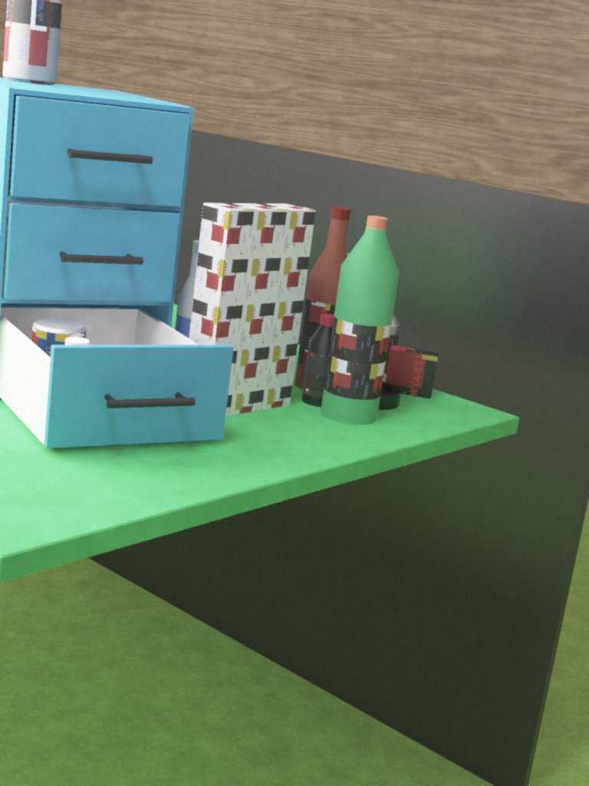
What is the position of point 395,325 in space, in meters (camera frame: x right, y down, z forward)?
(0.176, -0.119, 2.012)

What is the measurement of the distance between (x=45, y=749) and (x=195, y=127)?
328.7cm

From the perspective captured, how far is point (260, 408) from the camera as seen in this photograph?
1.76 metres

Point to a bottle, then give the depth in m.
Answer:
(361, 328), 1.715 m

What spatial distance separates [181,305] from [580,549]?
2.35 meters

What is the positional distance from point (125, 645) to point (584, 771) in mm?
1094

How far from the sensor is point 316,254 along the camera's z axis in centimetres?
255.2

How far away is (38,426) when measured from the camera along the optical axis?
1.49m

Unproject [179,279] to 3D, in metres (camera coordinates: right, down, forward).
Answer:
(-0.283, -0.281, 2.846)

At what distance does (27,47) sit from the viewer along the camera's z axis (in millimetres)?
1728

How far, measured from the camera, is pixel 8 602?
2913 mm

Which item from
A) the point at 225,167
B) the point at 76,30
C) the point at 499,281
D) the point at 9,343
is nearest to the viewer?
the point at 9,343

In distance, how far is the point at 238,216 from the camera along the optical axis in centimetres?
161.6

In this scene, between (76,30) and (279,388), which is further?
(76,30)

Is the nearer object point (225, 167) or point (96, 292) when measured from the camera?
point (96, 292)

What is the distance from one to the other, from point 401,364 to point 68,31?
379.6cm

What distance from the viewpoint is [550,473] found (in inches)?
87.99

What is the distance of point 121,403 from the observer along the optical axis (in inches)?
56.97
